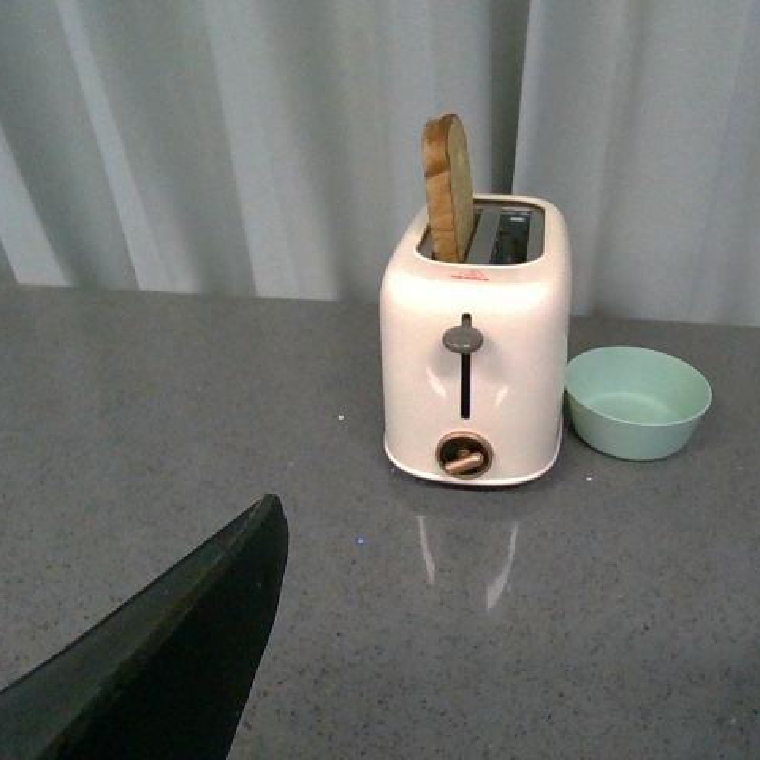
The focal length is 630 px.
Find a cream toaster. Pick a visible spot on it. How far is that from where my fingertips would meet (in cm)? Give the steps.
Where the fingertips would meet: pixel (531, 522), depth ≈ 10.2 cm
Cream toaster: pixel (474, 331), depth ≈ 37.4 cm
Ahead = object depth − fingertip depth = 37.4 − 10.2 = 27.2 cm
Right of the fingertips ≈ -1.0 cm
Down from the fingertips ≈ -5.5 cm
Straight-line distance = √(ahead² + right² + down²) = √(27.2² + (-1.0)² + (-5.5)²) = 27.8 cm
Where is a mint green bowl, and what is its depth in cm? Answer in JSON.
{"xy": [640, 402], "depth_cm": 57.0}
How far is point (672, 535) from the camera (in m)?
0.435
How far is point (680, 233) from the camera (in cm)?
67.9
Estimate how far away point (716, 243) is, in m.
0.685
